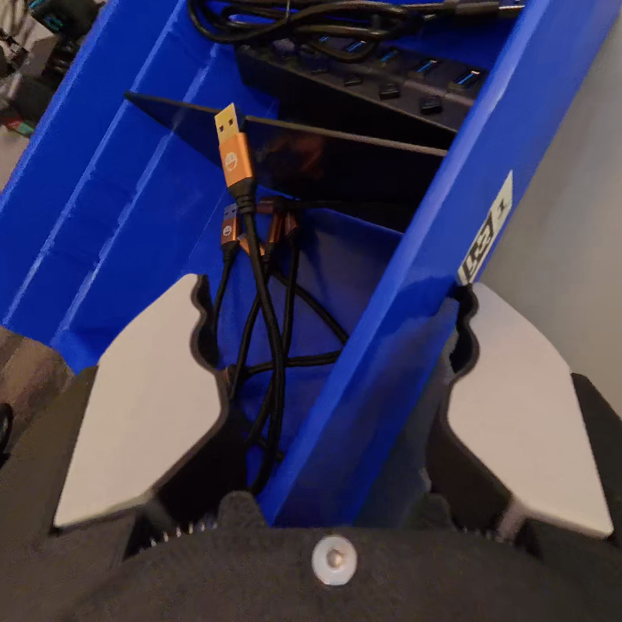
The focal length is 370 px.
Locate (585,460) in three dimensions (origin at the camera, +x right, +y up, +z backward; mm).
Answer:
(50, -27, -64)

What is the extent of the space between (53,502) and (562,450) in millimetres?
88

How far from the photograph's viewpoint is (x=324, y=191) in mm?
181

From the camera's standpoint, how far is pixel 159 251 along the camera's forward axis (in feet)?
0.776

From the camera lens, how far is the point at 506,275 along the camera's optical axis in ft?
0.510

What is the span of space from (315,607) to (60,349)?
214mm

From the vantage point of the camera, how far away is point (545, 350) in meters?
0.088

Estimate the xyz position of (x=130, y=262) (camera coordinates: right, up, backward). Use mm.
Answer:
(-107, 29, -228)

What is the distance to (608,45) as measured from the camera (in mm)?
156

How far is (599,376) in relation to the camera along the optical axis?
0.425 ft

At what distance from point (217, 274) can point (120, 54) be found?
0.123m

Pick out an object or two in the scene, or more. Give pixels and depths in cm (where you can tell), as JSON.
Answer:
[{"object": "blue bin", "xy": [393, 319], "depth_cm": 9.4}, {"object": "black hub", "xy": [370, 79], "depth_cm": 16.9}, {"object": "coiled black cable", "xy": [298, 8]}, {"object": "orange-ended usb cables", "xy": [236, 156]}]

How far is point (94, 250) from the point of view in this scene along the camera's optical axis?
0.707ft

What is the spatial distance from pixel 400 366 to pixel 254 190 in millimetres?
84

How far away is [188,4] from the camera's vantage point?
200 mm
